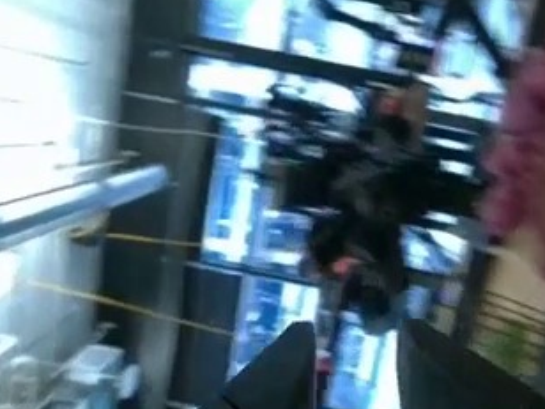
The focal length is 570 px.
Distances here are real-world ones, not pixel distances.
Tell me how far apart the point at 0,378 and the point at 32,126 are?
168.1 centimetres

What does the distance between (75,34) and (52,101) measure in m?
0.526

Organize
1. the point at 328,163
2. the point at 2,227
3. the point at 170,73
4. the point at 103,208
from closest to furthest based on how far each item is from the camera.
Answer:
the point at 328,163 → the point at 2,227 → the point at 103,208 → the point at 170,73

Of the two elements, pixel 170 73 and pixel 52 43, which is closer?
pixel 52 43

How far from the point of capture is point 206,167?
4590 mm

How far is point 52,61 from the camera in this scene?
401.0 cm

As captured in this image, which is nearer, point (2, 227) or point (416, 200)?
point (416, 200)

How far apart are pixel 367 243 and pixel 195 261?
13.481 ft

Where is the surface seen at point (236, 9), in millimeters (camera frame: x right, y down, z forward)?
(-268, -1464, 4468)

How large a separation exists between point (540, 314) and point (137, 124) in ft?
14.606

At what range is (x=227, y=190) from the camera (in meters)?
4.548

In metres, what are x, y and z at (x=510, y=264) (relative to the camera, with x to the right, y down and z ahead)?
(0.280, 0.071, 0.658)

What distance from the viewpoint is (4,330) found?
380.1 centimetres

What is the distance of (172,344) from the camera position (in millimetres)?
4725

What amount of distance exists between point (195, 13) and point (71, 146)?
138.6cm

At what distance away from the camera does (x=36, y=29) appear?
3804 millimetres

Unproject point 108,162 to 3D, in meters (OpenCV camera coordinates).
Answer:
(-1.326, -0.336, 4.765)

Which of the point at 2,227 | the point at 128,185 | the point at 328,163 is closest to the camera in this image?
the point at 328,163

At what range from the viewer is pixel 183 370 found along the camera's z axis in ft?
15.478

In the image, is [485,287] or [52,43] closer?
[485,287]

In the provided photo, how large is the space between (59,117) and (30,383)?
191.7cm

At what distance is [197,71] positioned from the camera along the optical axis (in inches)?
180.24

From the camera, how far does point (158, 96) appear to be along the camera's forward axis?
4.683 metres
